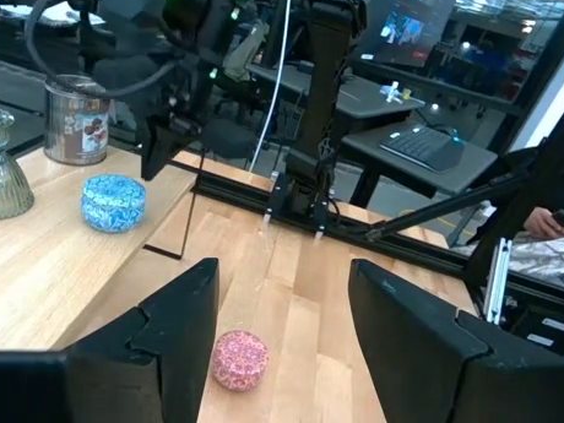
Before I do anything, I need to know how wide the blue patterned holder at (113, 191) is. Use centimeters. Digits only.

5.9

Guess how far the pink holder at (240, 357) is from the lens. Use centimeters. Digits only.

44.0

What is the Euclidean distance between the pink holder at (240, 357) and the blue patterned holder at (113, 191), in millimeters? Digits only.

226

